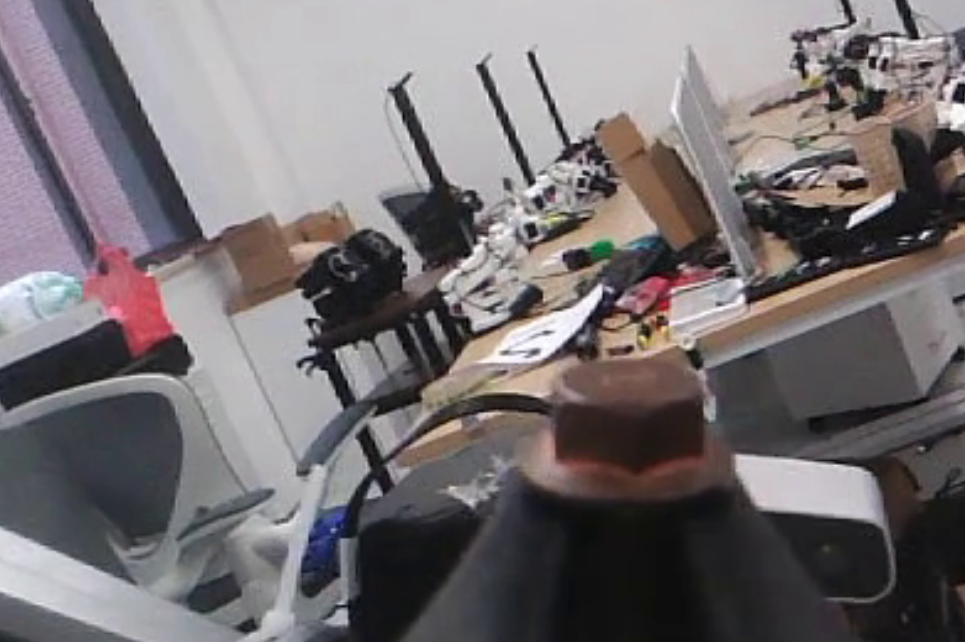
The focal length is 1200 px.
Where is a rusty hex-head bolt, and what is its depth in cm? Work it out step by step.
Location: (630, 416)
Endpoints: (554, 417), (702, 417)
Size in the image = 702 - 554 = 148 px
Real size: about 1.3 cm
Depth = focal length * real size / size in the image = 1200 * 1.3 / 148 = 10.5 cm
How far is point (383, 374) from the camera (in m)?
2.911
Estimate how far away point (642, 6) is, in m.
4.923
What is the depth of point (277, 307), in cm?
470.4
